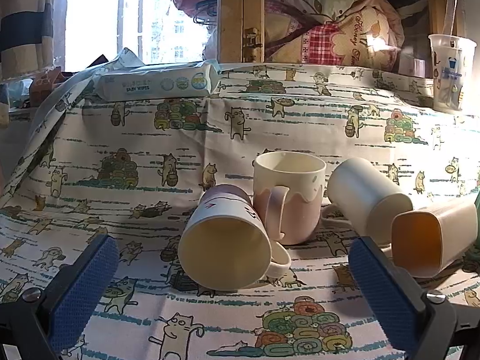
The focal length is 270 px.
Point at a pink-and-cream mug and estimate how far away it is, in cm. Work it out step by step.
Pixel: (289, 198)
Edge pixels: (252, 196), (322, 200)
Size in the image = √((322 - 252)² + (200 - 196)²) = 70 px
Physical size ≈ 7.7 cm
Depth = focal length · physical size / size in the image = 270 · 7.7 / 70 = 29.7 cm
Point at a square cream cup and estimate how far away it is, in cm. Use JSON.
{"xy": [433, 238], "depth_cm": 20.2}
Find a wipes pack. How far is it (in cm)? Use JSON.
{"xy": [158, 83], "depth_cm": 41.1}
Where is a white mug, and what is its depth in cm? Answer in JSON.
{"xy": [224, 243], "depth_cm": 21.8}
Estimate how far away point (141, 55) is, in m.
1.648
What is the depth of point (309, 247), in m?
0.294
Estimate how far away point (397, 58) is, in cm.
58.8
